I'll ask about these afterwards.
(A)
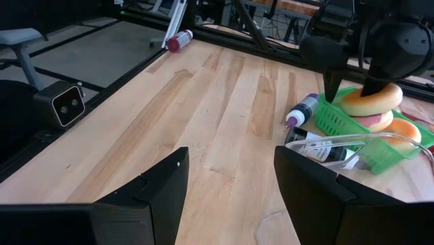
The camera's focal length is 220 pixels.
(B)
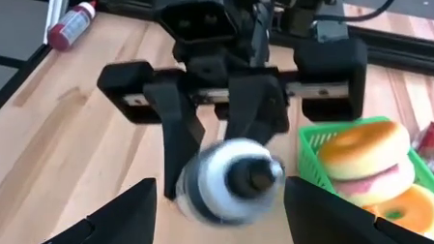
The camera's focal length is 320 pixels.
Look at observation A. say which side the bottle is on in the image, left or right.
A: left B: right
B
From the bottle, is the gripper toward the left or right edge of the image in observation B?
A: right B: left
A
